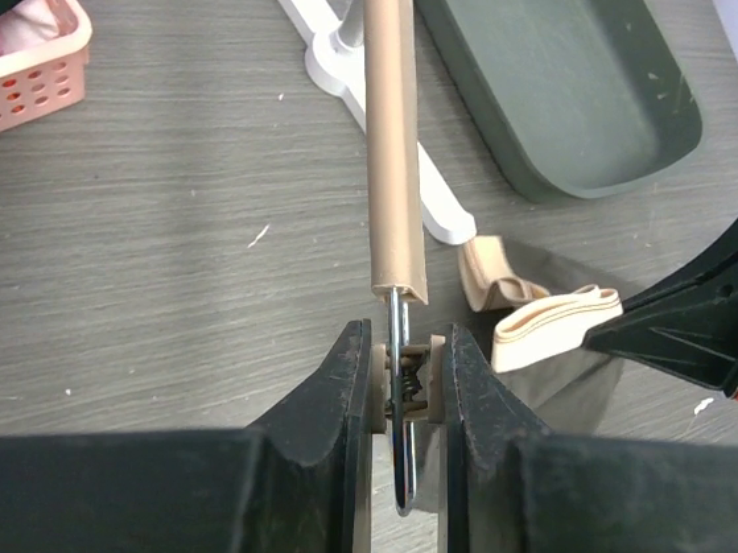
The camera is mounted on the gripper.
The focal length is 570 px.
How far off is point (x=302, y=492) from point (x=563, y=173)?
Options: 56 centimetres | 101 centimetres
56 centimetres
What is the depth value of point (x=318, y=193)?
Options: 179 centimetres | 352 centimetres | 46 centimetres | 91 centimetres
46 centimetres
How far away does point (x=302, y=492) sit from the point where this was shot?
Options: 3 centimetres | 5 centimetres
5 centimetres
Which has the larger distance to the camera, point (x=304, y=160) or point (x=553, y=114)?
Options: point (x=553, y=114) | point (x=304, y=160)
point (x=553, y=114)
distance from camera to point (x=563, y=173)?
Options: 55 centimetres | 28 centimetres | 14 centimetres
55 centimetres
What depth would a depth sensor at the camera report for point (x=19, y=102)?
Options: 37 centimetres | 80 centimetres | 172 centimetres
37 centimetres
